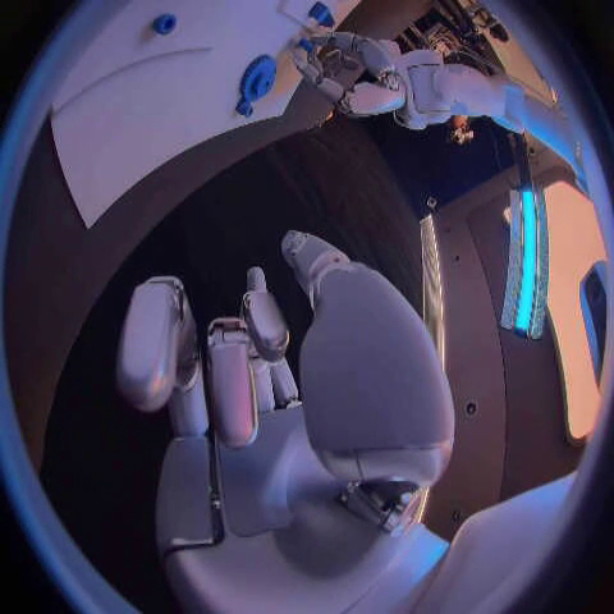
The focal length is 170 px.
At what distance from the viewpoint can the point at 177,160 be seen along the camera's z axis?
15.5 cm

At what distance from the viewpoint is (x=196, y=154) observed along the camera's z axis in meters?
0.18

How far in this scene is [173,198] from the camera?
0.20 metres

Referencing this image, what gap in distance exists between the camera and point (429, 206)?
223.1cm

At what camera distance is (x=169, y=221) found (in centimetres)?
22.1
